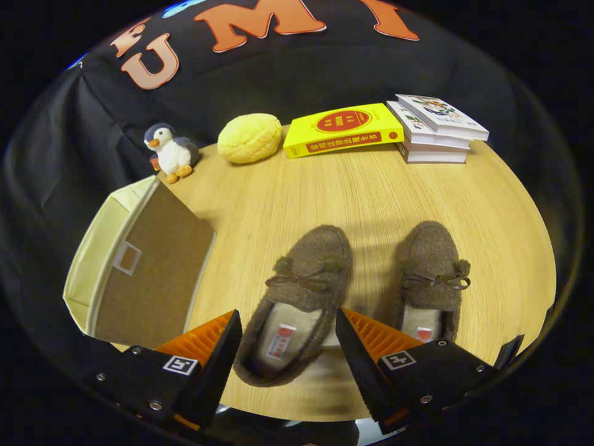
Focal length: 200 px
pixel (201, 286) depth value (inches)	12.0
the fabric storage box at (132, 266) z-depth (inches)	6.9
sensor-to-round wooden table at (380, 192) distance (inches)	13.1
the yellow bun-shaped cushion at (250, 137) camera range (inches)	16.1
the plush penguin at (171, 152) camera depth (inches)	19.1
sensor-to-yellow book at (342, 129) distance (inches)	15.2
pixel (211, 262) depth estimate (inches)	13.1
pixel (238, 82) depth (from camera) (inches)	19.3
